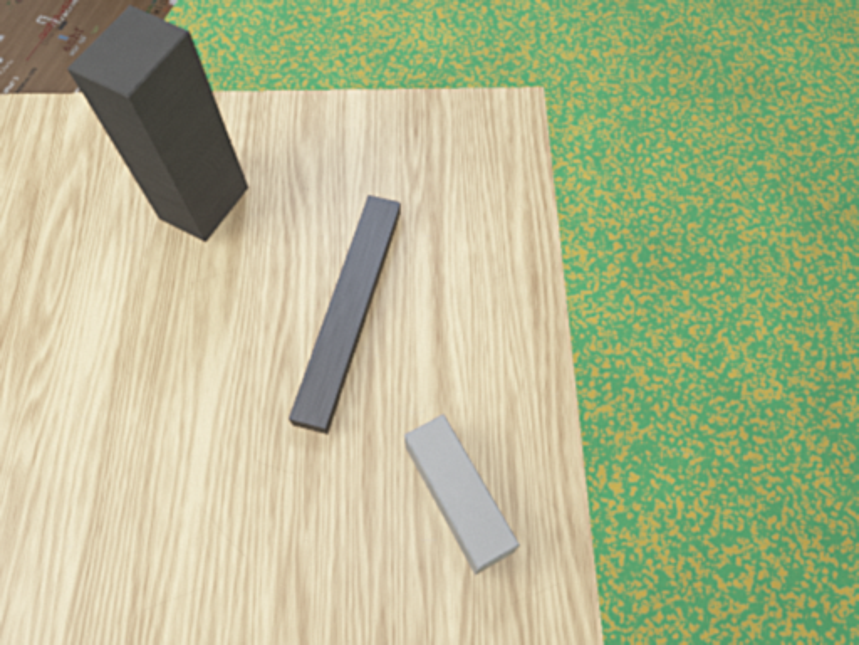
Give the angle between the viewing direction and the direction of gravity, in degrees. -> 25°
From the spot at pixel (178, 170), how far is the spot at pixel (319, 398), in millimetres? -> 129 mm
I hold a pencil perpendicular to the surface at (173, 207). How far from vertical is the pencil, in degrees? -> 90°
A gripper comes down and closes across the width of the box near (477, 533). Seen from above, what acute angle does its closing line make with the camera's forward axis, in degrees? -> 61°
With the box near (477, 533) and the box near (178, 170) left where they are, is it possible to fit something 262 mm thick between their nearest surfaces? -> no
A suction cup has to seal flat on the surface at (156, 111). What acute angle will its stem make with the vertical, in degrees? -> 90°
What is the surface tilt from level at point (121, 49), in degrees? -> 0°
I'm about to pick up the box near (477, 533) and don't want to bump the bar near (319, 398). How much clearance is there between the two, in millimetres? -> 38 mm
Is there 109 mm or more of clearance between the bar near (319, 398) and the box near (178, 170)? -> no
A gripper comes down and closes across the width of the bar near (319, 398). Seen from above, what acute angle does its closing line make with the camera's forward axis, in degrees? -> 75°
